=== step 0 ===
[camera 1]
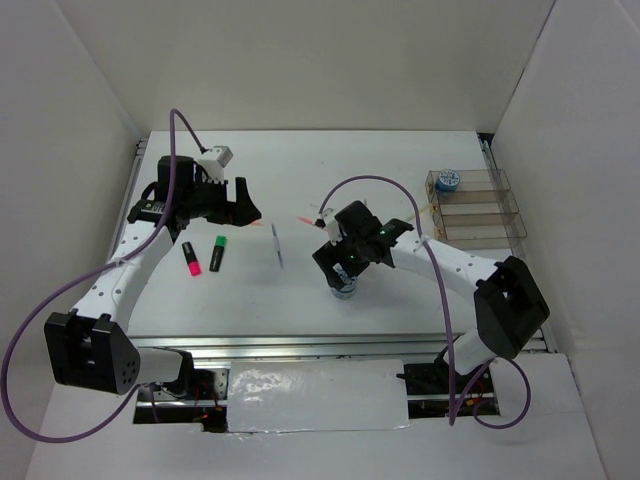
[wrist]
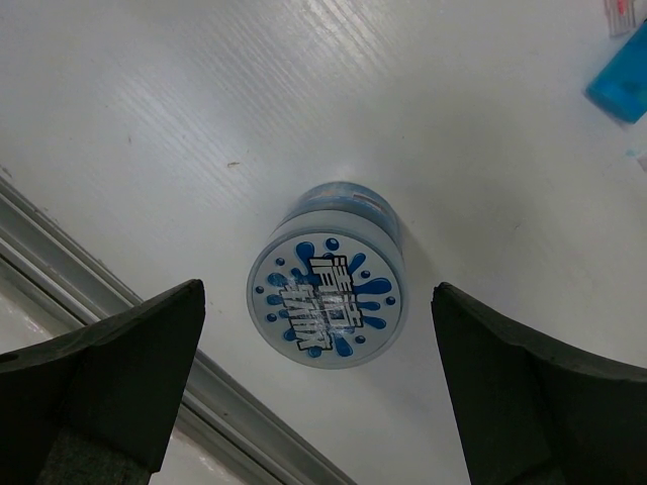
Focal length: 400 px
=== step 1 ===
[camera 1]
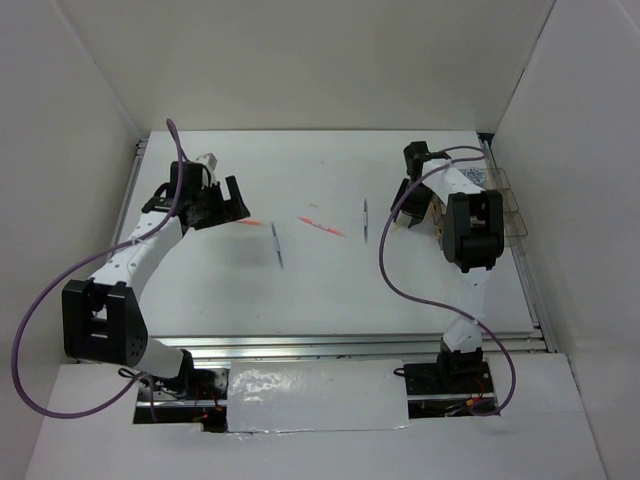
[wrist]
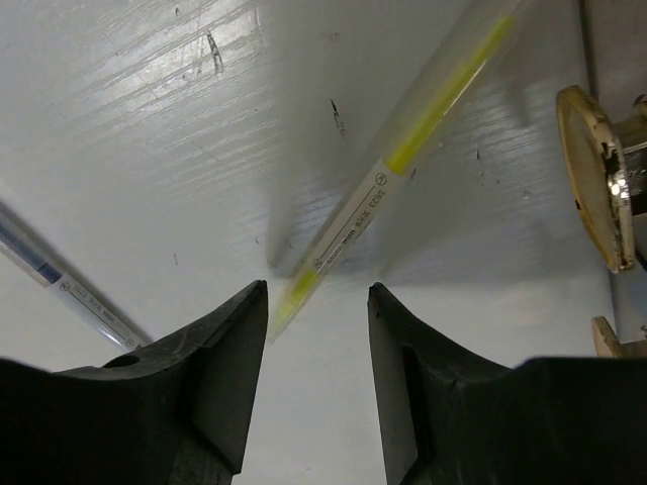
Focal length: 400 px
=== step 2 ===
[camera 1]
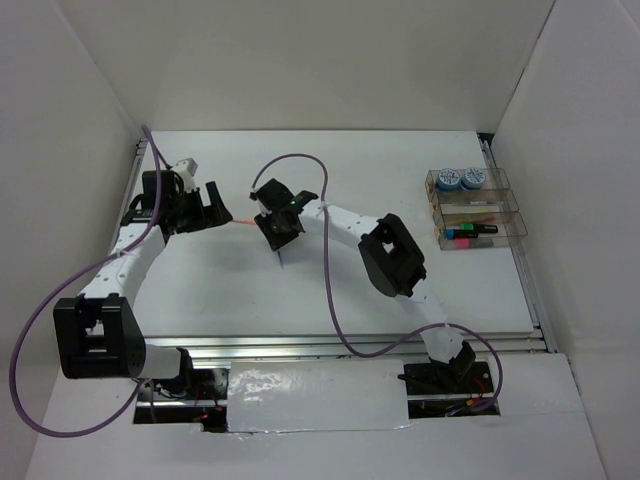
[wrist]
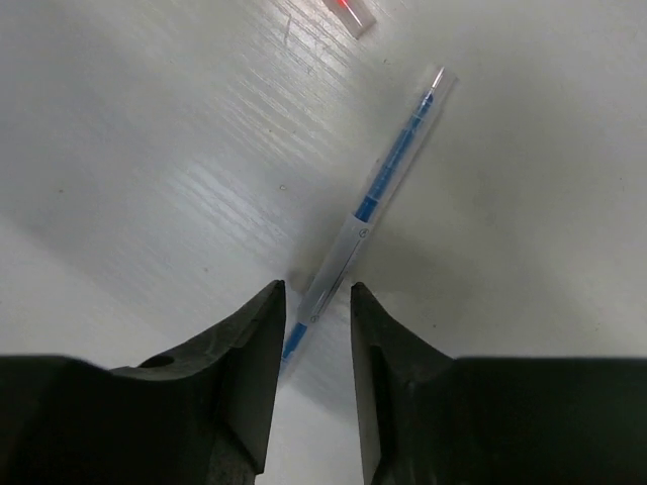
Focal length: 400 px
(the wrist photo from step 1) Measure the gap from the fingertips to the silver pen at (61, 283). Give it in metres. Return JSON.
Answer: {"estimate_m": 0.107}
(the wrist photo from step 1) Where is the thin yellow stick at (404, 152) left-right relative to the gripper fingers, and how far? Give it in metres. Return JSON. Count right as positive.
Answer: {"right_m": 0.027}
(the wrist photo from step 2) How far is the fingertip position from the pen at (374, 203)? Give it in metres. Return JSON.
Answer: {"estimate_m": 0.039}
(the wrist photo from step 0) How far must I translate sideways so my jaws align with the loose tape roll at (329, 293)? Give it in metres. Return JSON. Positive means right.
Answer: {"right_m": 0.005}
